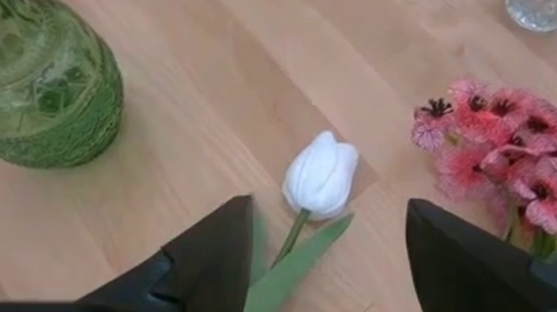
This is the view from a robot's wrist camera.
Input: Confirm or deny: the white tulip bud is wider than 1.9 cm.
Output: Yes
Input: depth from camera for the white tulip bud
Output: Roughly 22.0 cm from the viewpoint.
